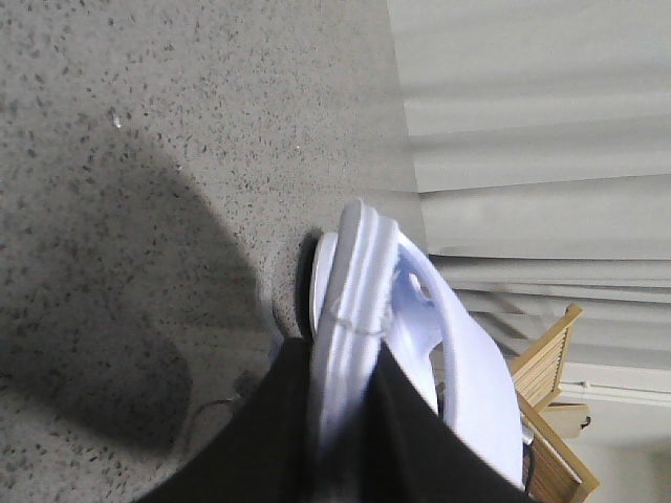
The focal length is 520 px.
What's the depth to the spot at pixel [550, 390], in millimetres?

Approximately 1251 millimetres.

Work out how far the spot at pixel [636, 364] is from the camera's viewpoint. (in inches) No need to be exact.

I'd say 47 inches.

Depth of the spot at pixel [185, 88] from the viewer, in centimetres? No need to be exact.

The camera is 22 centimetres from the spot at pixel [185, 88].

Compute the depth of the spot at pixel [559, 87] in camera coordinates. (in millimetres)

I'd say 644 millimetres.

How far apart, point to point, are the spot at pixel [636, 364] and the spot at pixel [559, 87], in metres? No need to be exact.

About 0.83 metres, straight-line.

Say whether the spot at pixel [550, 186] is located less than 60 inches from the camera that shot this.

Yes.

